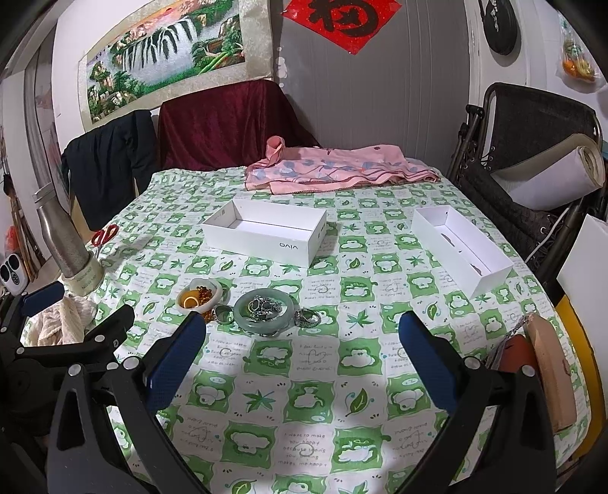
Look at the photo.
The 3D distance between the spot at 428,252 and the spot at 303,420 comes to 307mm.
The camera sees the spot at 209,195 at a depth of 561mm.
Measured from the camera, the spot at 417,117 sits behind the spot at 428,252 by 387mm.
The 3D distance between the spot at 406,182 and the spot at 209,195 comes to 522mm.
